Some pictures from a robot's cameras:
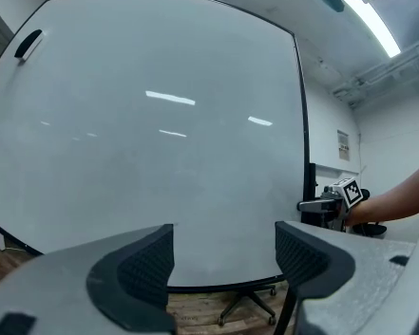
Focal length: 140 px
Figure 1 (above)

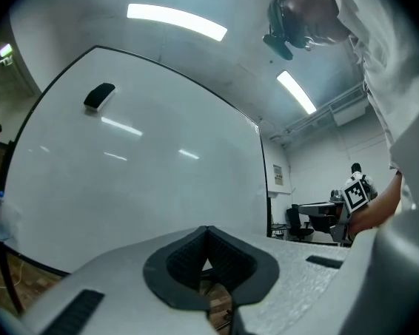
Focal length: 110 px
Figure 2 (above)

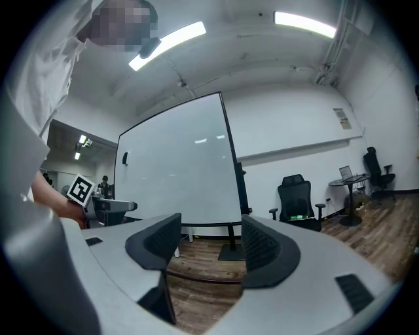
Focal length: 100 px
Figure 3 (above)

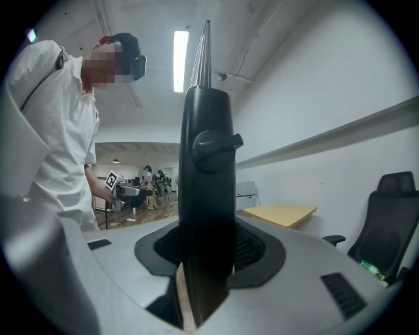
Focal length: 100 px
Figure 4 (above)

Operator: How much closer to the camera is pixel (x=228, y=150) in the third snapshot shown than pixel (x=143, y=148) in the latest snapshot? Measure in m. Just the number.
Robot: 4.323
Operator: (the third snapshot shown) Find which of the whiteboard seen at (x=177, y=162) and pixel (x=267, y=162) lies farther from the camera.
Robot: pixel (x=267, y=162)
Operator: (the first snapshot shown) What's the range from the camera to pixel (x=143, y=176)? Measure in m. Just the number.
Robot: 0.184
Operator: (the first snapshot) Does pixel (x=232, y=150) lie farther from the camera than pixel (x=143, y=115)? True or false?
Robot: true
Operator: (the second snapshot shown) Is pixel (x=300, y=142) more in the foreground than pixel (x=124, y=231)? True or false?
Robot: false
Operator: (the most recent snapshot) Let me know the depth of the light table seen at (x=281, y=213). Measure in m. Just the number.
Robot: 0.841
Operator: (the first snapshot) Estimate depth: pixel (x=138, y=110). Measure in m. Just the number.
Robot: 0.183
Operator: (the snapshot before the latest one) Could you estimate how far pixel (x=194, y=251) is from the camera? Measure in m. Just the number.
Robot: 1.417
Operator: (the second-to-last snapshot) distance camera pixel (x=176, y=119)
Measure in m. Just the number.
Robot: 0.715
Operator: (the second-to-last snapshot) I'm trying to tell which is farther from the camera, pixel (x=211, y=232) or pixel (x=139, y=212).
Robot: pixel (x=211, y=232)
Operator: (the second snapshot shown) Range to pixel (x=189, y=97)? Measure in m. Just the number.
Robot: 0.500
